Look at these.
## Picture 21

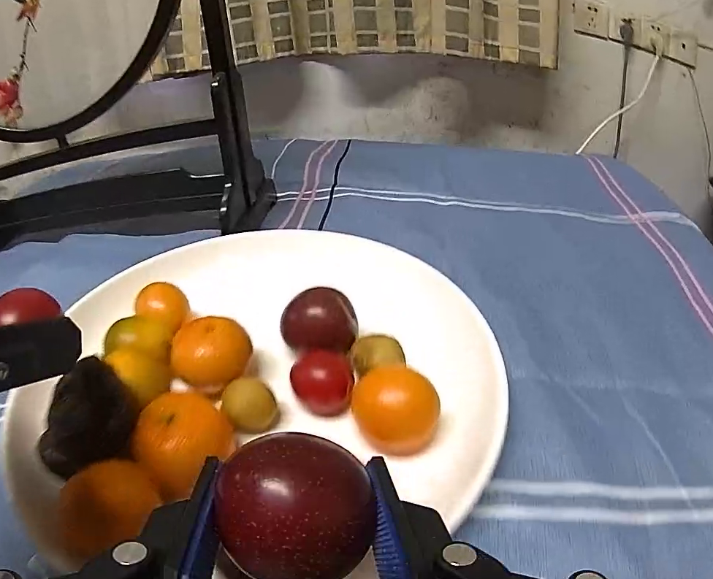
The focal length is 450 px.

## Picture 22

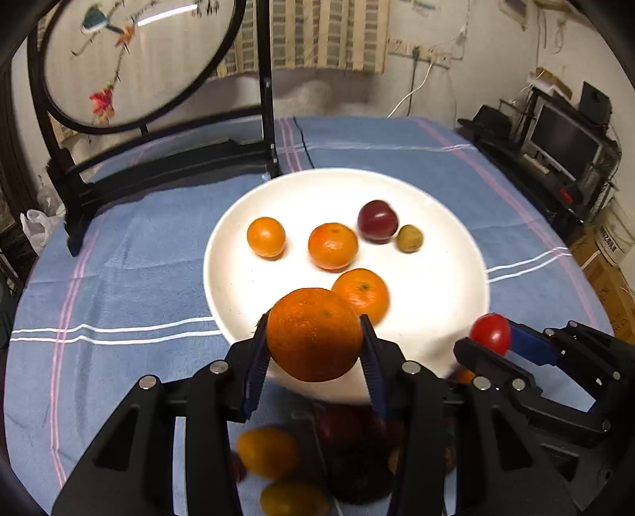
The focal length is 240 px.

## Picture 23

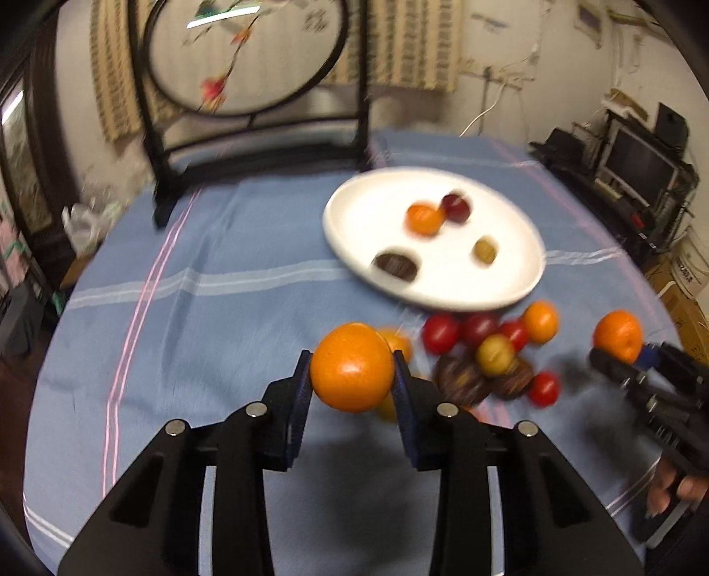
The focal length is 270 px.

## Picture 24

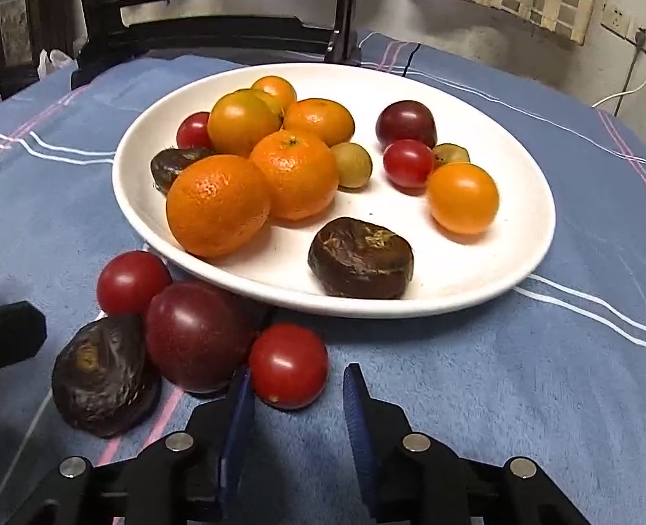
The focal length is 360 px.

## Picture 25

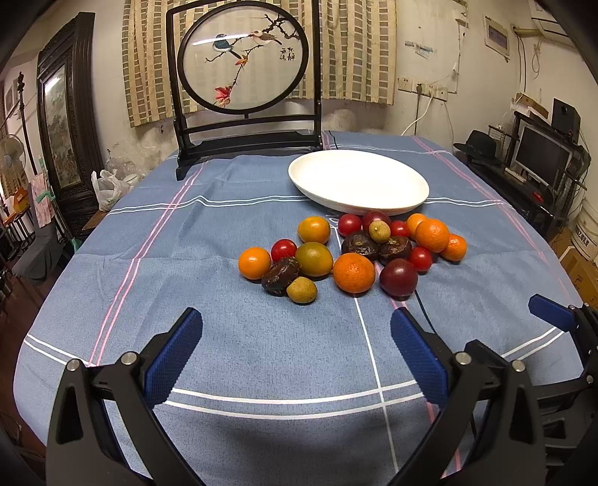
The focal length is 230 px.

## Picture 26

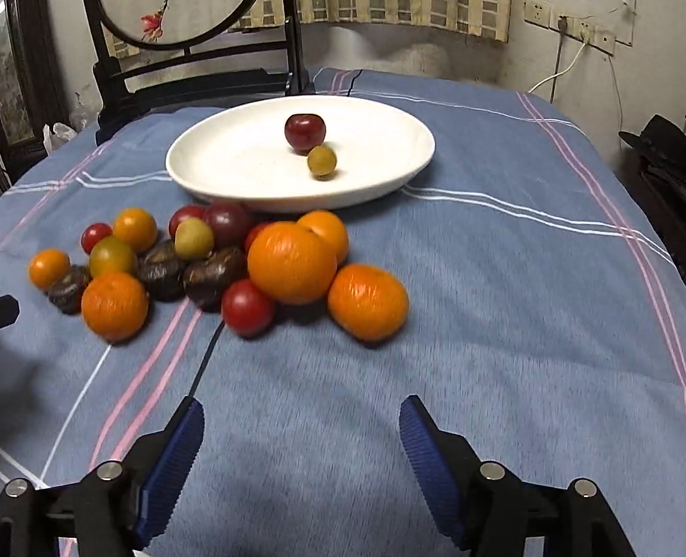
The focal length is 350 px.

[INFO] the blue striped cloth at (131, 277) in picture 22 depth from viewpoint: 21.2 centimetres.
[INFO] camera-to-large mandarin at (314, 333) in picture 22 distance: 9.2 centimetres.
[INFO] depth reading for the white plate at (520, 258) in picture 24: 14.2 centimetres.
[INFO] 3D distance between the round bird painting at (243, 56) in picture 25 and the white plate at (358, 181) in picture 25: 38.5 centimetres.
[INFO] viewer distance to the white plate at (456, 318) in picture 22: 17.9 centimetres.
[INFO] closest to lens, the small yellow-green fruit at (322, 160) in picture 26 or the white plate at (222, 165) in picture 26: The small yellow-green fruit.
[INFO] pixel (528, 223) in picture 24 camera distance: 17.0 centimetres.
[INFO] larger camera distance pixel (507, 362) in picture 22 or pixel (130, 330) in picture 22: Pixel (130, 330) in picture 22.
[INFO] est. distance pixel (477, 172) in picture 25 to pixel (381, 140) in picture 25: 78.7 centimetres.
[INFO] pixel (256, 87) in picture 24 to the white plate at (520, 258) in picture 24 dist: 19.8 centimetres.
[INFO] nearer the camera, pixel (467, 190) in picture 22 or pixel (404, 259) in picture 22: Pixel (404, 259) in picture 22.
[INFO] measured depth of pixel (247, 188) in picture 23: 38.2 centimetres.
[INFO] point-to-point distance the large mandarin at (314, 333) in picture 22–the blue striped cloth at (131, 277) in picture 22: 23.4 centimetres.
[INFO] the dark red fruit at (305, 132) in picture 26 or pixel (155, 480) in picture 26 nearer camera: Pixel (155, 480) in picture 26.
